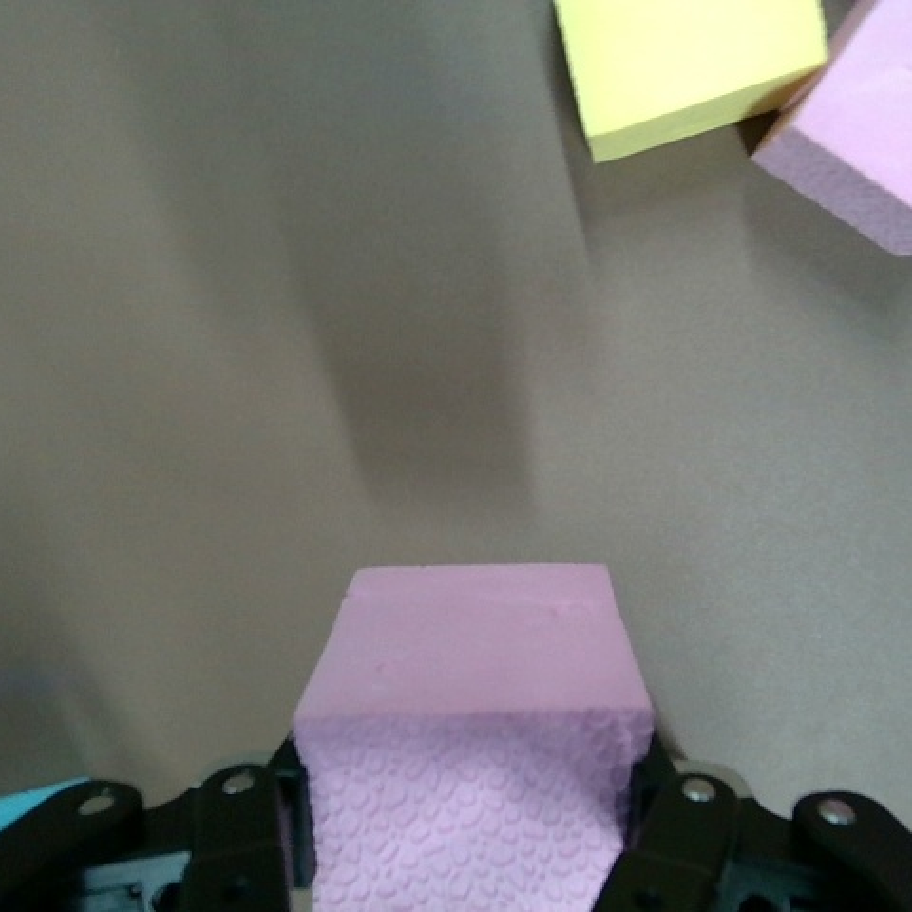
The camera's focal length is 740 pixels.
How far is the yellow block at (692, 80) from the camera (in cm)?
19.6
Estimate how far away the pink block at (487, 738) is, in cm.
12.2
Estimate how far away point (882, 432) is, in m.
0.26
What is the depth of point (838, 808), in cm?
10.6
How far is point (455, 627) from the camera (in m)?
0.14
